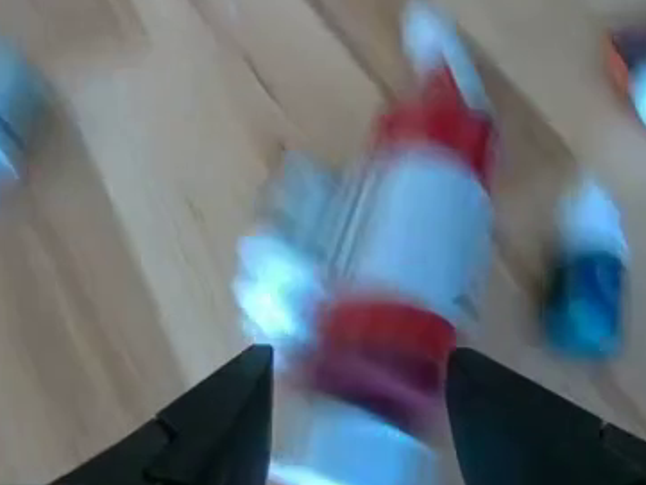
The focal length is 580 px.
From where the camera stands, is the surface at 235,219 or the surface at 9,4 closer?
the surface at 235,219
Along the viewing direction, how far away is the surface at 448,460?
13.1 centimetres
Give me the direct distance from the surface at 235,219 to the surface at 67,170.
5.2 centimetres
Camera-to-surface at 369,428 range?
9.9 centimetres
